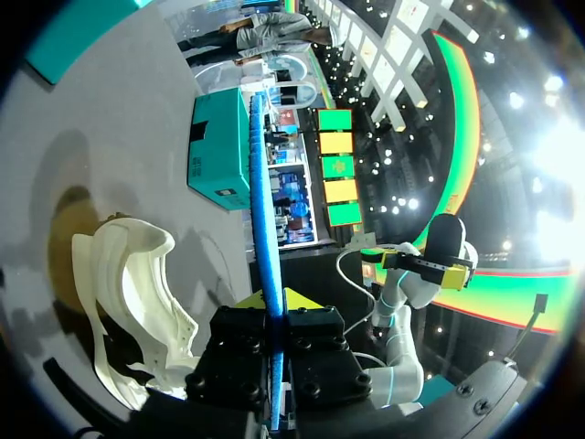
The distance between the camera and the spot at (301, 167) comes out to 689 centimeters.
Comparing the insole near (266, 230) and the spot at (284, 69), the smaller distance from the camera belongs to the insole near (266, 230).
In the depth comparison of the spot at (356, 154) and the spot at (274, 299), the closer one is the spot at (274, 299).
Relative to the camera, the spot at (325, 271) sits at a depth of 221 centimeters.
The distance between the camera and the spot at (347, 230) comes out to 722 centimeters.
